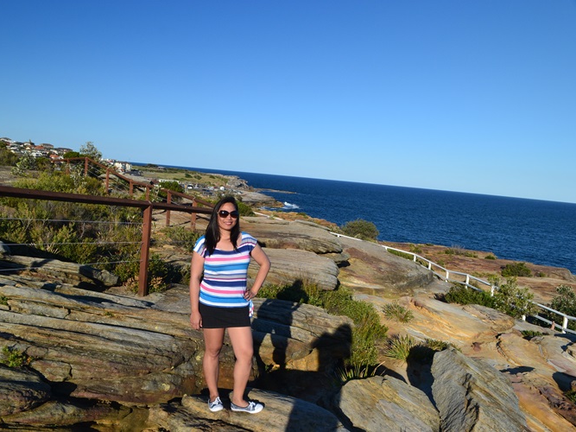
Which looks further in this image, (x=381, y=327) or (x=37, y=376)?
(x=381, y=327)

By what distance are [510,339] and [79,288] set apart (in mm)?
9115

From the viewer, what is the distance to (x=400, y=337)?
8402mm

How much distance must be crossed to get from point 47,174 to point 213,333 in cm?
1504

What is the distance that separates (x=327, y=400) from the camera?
5.11 m

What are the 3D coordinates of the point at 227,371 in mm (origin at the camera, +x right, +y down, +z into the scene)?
(-751, 1933, 4926)

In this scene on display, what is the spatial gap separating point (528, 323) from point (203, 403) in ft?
39.4

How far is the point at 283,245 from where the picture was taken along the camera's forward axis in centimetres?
1236

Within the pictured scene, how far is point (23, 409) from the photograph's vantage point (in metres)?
3.47

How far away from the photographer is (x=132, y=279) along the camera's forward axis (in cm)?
670

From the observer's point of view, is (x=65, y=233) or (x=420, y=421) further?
(x=65, y=233)

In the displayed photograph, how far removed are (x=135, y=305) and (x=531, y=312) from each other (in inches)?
525

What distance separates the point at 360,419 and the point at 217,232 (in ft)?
9.12

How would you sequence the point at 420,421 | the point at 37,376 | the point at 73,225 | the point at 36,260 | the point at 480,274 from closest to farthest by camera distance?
the point at 37,376 < the point at 420,421 < the point at 36,260 < the point at 73,225 < the point at 480,274

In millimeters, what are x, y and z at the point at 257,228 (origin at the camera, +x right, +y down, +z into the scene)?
(-1050, 437, 13765)

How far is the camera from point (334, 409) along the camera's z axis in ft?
15.9

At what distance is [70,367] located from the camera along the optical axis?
400 centimetres

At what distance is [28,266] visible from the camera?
5780 mm

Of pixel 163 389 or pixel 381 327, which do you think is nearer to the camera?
pixel 163 389

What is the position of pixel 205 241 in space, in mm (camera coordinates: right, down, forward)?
(-810, 250, 3872)

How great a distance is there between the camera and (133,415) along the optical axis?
3974mm

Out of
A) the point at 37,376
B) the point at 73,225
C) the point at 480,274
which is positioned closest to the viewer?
the point at 37,376

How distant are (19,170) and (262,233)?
10944 mm
